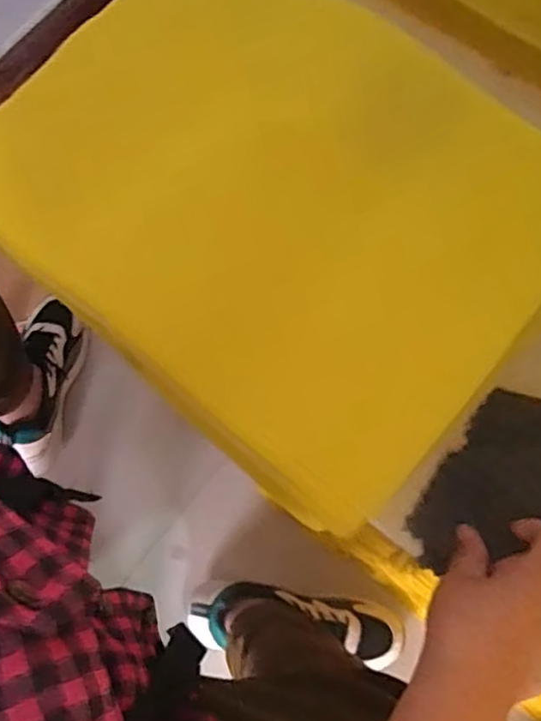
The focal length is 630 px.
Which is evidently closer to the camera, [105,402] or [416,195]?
[416,195]

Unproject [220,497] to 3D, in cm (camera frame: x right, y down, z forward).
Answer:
(-6.9, 18.7, 82.9)

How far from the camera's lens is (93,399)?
0.866 meters

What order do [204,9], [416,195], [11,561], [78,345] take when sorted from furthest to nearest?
[78,345] > [204,9] > [416,195] > [11,561]

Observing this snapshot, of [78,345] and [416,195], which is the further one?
[78,345]

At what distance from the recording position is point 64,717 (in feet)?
0.625

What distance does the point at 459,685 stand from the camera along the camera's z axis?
325 mm

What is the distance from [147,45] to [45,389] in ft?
1.492

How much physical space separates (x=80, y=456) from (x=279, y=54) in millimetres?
593

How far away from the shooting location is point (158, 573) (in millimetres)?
811

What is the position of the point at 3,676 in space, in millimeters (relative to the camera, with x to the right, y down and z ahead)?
(-84, 99, 180)

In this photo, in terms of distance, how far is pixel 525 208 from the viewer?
0.425 metres

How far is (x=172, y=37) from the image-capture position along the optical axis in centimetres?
46.6

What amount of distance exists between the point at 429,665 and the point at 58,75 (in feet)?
1.458

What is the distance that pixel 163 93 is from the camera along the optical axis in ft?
1.469

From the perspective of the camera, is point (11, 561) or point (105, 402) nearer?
point (11, 561)

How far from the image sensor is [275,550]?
93.2 centimetres

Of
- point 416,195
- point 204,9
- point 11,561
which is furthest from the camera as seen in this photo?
point 204,9

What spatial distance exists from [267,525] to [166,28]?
67.4 cm

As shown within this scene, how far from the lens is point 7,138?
43.5 centimetres

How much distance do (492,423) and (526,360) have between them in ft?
0.187

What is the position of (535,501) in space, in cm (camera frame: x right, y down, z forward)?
(17.7, 9.8, 44.2)

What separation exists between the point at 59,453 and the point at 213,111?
1.849ft
